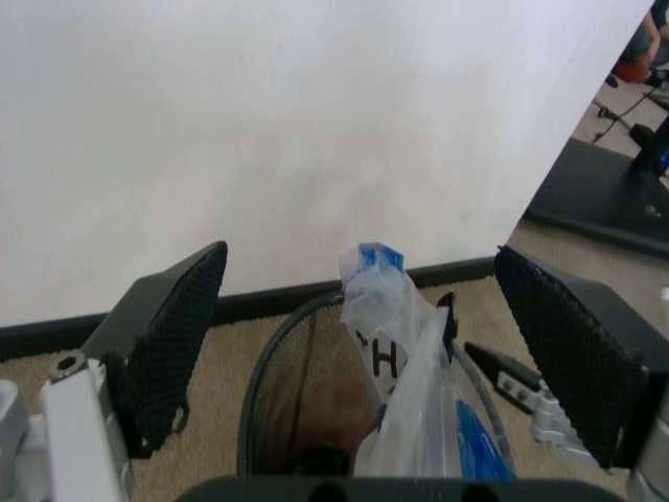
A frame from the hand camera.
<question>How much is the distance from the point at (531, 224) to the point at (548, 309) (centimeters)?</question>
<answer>107.3 centimeters</answer>
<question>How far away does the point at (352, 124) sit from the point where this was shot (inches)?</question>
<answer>18.3 inches</answer>
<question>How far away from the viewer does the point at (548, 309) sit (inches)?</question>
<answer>3.9 inches</answer>
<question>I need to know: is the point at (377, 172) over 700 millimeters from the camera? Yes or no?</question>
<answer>No</answer>
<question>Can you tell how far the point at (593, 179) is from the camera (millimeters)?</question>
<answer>1135 millimeters</answer>
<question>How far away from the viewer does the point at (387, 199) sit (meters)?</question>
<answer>0.572 meters</answer>
